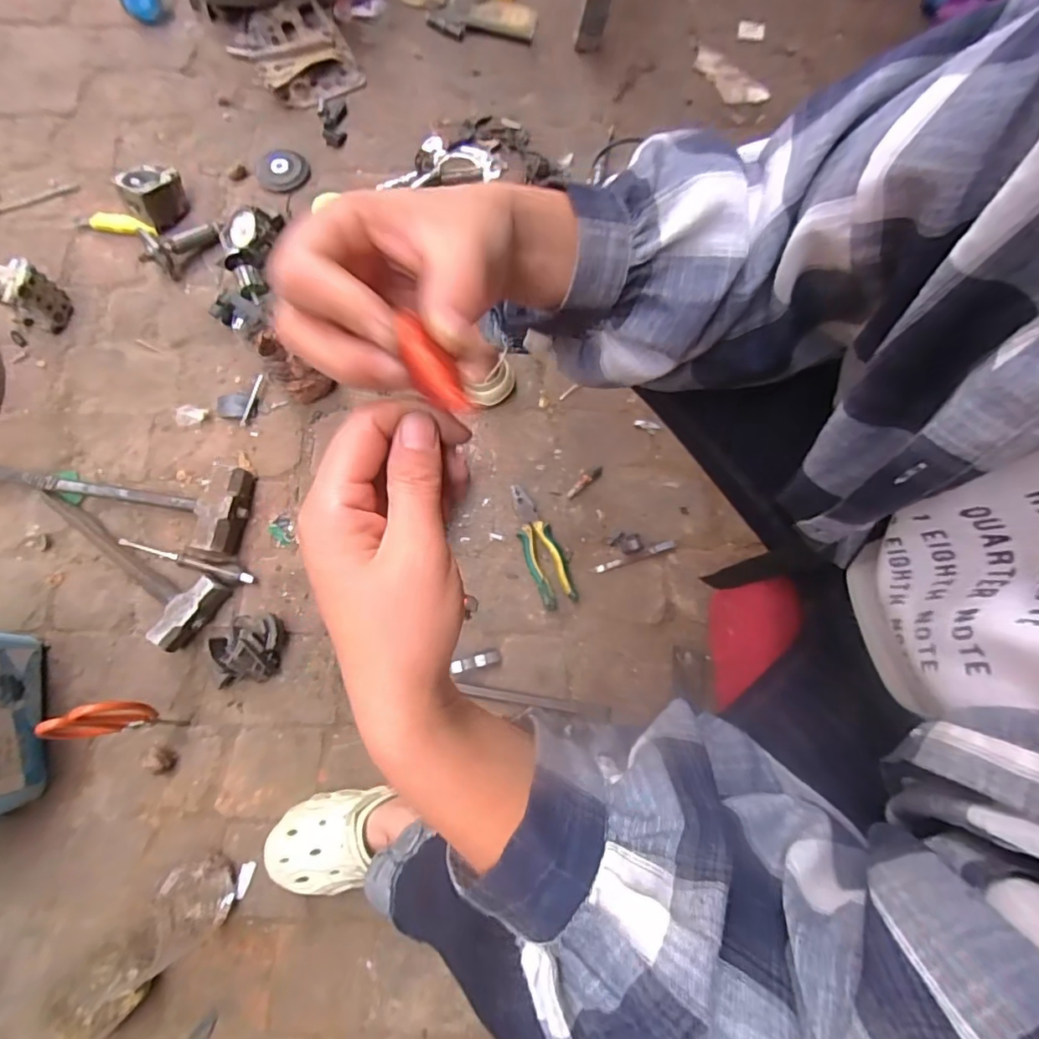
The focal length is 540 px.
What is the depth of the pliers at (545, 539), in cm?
81.9
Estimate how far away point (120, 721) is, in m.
0.658
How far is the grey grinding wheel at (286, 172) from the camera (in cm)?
95.3
